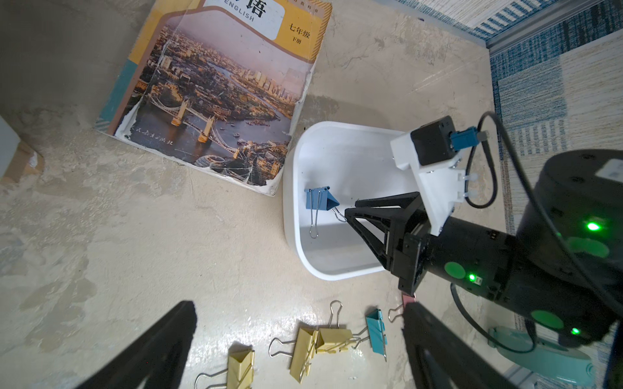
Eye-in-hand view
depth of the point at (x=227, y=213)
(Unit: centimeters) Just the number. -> 25.1
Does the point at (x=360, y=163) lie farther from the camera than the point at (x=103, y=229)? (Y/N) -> Y.
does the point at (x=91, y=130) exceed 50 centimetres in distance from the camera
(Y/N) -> N.
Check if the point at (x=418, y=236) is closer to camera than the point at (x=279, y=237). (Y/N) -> Y.
